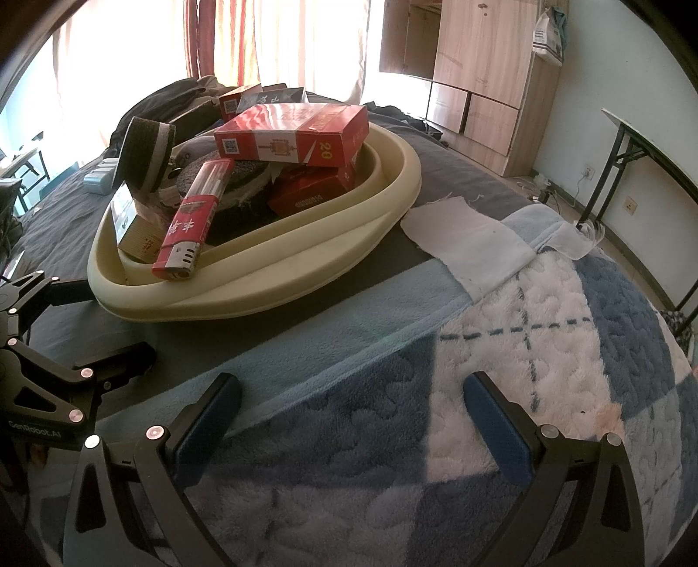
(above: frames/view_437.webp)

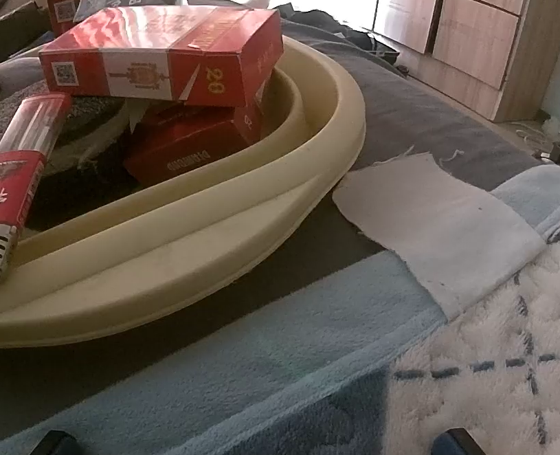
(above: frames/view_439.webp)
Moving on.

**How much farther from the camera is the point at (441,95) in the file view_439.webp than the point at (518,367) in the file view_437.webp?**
171.0 cm

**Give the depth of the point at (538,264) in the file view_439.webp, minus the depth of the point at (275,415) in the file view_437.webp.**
6.3 cm

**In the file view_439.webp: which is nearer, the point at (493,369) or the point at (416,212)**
The point at (493,369)

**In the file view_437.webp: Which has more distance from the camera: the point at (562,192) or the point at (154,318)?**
The point at (562,192)

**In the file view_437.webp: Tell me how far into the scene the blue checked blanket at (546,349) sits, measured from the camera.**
13.4 cm

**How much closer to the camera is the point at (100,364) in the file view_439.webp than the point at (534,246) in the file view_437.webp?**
4.3 cm

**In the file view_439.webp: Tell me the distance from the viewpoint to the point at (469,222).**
19.8 cm

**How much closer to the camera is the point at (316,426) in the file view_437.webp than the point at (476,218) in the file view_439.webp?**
8.6 cm

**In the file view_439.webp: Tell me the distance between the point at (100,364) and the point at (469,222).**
17.5 cm

